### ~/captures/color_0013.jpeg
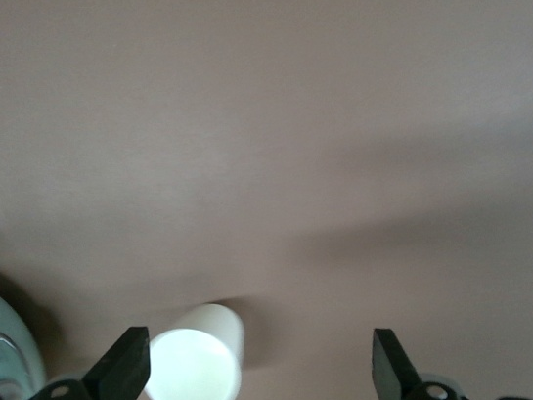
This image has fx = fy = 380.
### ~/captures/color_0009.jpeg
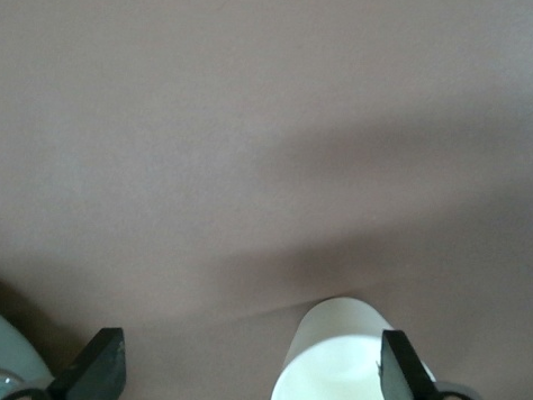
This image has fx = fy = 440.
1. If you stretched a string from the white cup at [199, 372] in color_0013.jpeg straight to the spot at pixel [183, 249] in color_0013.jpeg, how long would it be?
approximately 12.1 centimetres
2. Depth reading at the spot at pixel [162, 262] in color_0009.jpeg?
approximately 28.0 centimetres
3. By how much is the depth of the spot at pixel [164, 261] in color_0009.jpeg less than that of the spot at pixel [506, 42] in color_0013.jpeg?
4.7 centimetres
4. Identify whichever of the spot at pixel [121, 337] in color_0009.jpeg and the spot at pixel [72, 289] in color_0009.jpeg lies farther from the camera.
the spot at pixel [72, 289] in color_0009.jpeg
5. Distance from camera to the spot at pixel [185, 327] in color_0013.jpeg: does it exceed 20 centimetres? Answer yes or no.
yes
